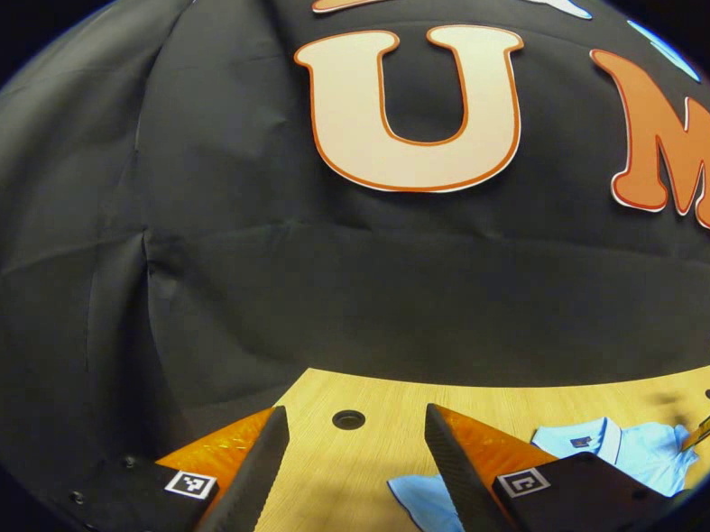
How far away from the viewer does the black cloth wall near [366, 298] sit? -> 46.3 cm.
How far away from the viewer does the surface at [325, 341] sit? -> 52.0 cm.
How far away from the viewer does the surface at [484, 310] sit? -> 40.6 cm.
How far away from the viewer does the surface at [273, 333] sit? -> 53.6 cm.
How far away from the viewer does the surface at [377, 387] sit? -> 54.0 cm.
